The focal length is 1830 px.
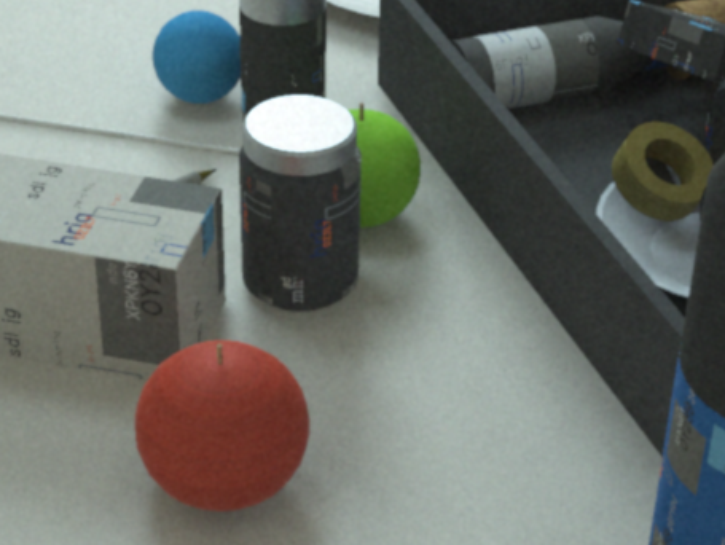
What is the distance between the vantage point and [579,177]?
3.549 feet

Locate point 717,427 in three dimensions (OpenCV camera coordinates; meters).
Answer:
(0.133, 0.058, 0.676)

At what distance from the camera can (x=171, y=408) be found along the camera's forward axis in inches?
31.90

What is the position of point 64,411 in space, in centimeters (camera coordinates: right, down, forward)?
(-14.7, 6.9, 90.5)

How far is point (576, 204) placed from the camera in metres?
0.929

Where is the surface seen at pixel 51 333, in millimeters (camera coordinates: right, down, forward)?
(-155, 31, 923)

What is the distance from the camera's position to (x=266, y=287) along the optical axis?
0.964 m

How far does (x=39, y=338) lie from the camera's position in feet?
3.040

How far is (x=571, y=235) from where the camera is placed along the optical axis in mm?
935

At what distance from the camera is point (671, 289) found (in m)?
0.955

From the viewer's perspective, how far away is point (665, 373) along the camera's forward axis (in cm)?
86.4

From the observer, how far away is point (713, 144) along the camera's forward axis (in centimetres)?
102.6
